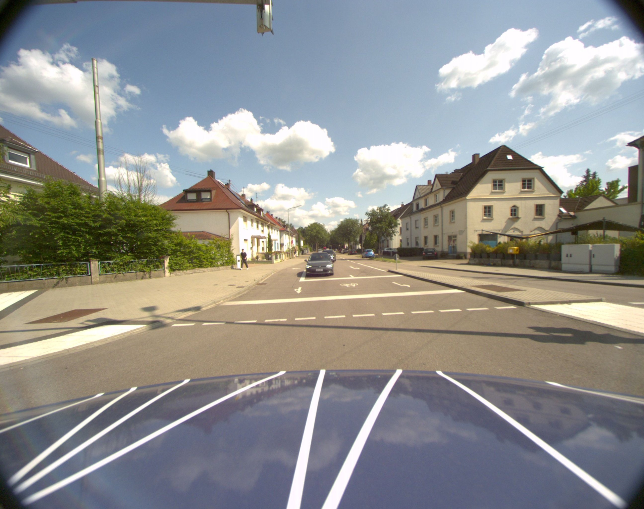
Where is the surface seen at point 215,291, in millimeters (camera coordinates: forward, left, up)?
(9786, 4657, -1510)

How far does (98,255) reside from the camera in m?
13.1

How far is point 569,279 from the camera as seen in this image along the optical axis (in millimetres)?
10517

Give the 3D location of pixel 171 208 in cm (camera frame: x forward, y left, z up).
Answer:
(2508, 1680, 534)

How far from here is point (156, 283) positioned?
39.8 feet

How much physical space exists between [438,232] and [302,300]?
99.2 feet

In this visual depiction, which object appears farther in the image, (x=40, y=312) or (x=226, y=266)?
(x=226, y=266)

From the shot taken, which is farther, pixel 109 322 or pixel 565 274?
pixel 565 274

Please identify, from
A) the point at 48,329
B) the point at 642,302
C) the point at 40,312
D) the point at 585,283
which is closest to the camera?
the point at 48,329

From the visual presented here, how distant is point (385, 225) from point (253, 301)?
25.9 m

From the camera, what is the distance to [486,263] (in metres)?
18.5

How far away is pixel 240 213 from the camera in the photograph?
2615 cm

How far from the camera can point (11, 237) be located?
29.5 ft

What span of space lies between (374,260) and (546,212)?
19.8m

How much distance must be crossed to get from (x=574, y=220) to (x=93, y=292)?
138 feet

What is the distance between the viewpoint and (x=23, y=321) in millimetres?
6049

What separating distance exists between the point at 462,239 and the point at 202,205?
30.4m

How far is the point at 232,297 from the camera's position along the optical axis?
877cm

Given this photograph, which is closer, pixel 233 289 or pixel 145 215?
pixel 233 289

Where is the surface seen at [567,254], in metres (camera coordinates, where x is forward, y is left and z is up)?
(12.90, -13.93, 0.16)

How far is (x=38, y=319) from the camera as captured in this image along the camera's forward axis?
6.25 m

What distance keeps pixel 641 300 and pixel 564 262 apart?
8.04m

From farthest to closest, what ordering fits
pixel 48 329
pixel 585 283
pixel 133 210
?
pixel 133 210, pixel 585 283, pixel 48 329
